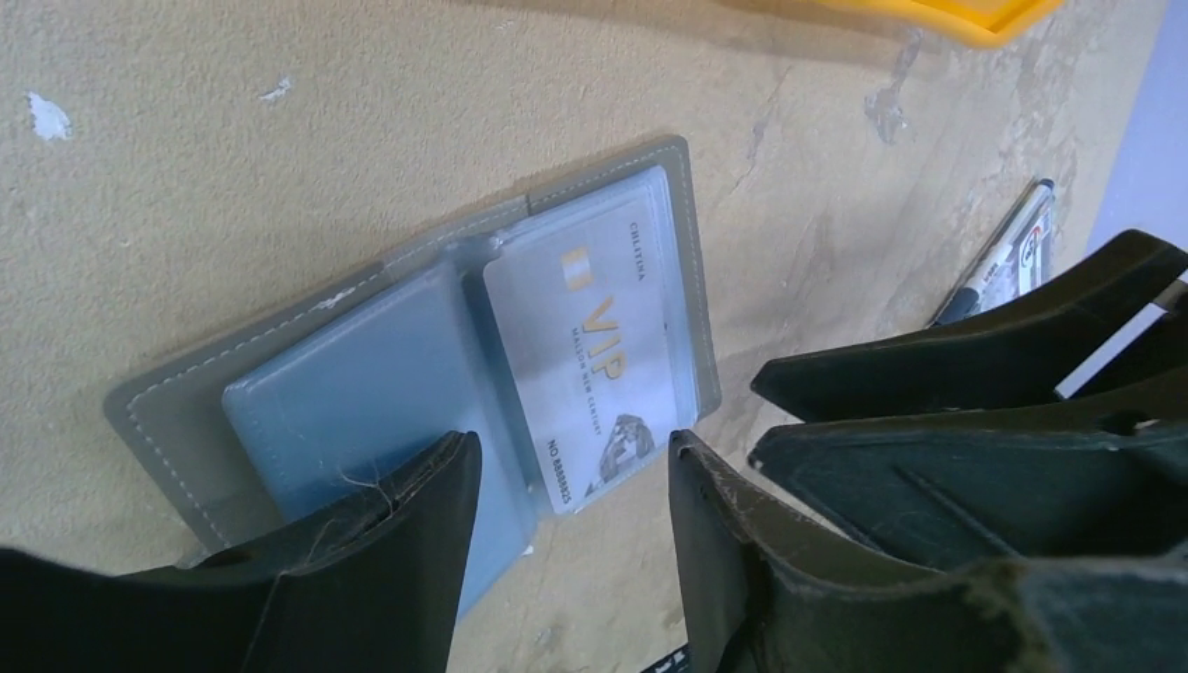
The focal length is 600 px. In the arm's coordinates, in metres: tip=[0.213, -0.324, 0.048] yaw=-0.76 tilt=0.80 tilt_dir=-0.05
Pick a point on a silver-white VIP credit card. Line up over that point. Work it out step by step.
Silver-white VIP credit card: at (597, 351)
Going straight down, the gripper lands at: (519, 408)
Error right in the picture ≈ 0.027 m
Error up in the picture ≈ 0.011 m
Picture right, in the arm's axes = (cos(yaw), sin(yaw)) = (cos(-0.76), sin(-0.76)) = (0.725, -0.689)
Picture up, in the arm's axes = (-sin(yaw), cos(yaw)) = (0.689, 0.725)
Move = error right * picture right + error up * picture up = 0.027 * (0.725, -0.689) + 0.011 * (0.689, 0.725) = (0.027, -0.011) m
Target = tip + move = (0.213, -0.324) + (0.027, -0.011) = (0.240, -0.335) m
Distance to move = sqrt(0.027^2 + (-0.011)^2) = 0.029 m
Lined up to begin with (within 0.02 m)? 0.029 >= 0.02, so no
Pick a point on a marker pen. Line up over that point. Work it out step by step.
Marker pen: at (1002, 253)
Going straight down, the gripper lands at: (519, 408)
Error right in the picture ≈ 0.330 m
Error up in the picture ≈ 0.005 m
Picture right, in the arm's axes = (cos(yaw), sin(yaw)) = (cos(-0.76), sin(-0.76)) = (0.725, -0.689)
Picture up, in the arm's axes = (-sin(yaw), cos(yaw)) = (0.689, 0.725)
Move = error right * picture right + error up * picture up = 0.330 * (0.725, -0.689) + 0.005 * (0.689, 0.725) = (0.243, -0.224) m
Target = tip + move = (0.213, -0.324) + (0.243, -0.224) = (0.456, -0.548) m
Distance to move = sqrt(0.243^2 + (-0.224)^2) = 0.330 m
Lined up to begin with (within 0.02 m)? 0.330 >= 0.02, so no
